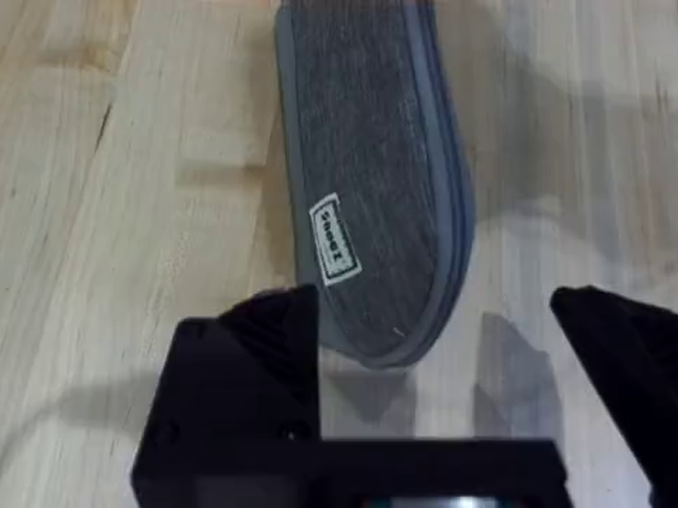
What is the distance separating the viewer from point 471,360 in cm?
26.5

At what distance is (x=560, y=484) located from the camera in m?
0.088

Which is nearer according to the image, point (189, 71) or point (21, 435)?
point (21, 435)

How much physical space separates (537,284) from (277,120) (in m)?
0.171

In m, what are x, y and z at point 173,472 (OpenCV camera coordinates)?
(-0.031, 0.041, 0.095)

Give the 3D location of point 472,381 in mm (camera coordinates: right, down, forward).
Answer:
(67, 65, 262)

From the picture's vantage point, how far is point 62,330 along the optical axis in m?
0.239

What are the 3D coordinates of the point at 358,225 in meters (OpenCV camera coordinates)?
(0.008, -0.012, 0.216)

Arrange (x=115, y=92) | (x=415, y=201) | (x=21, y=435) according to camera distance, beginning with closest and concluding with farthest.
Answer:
(x=415, y=201) → (x=21, y=435) → (x=115, y=92)

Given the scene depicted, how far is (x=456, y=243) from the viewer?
0.191m

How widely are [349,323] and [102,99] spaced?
7.39 inches

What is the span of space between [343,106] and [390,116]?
0.030m

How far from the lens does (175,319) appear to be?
24.9cm

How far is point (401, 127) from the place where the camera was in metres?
0.198

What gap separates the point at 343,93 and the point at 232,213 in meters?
0.089

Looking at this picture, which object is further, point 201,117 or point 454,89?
point 454,89

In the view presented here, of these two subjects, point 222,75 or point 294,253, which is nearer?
point 294,253

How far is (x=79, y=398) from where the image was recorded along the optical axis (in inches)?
9.10

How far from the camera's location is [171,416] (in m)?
0.108

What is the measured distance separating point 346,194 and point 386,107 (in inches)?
1.51

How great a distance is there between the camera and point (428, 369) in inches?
10.25

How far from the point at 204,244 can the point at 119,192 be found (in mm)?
53

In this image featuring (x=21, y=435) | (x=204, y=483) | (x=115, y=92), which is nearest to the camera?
(x=204, y=483)
